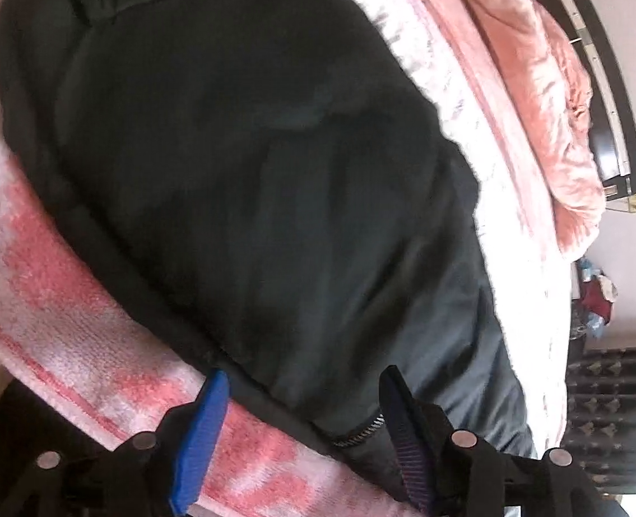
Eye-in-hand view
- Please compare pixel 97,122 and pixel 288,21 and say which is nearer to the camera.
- pixel 97,122
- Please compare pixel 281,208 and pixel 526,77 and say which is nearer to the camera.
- pixel 281,208
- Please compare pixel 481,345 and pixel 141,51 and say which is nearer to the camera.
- pixel 141,51
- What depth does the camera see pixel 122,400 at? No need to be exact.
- roughly 4 inches
